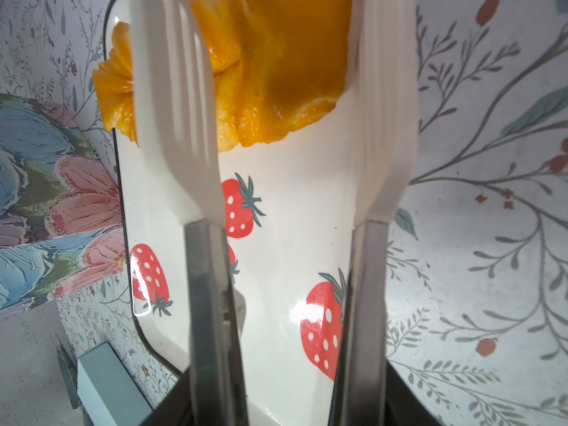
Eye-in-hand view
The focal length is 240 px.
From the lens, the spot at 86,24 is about 11 in away.
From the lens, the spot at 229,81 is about 5 in away.
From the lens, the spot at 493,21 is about 4 in away.
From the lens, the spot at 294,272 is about 7 in away.
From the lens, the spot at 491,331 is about 5 in away.
